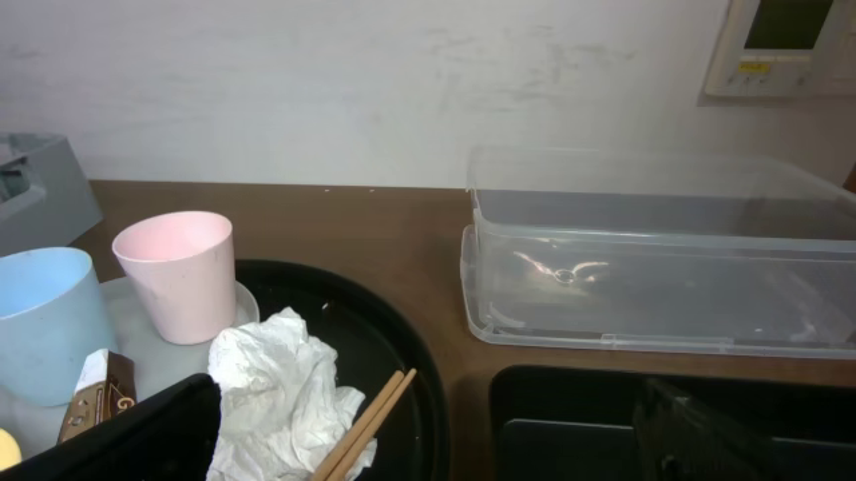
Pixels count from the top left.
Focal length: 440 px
- left or right to line up w/ the light blue cup?
- Left
- Work out how far the light blue cup is from the camera's viewpoint. (Unit: mm)
- Approx. 251 millimeters
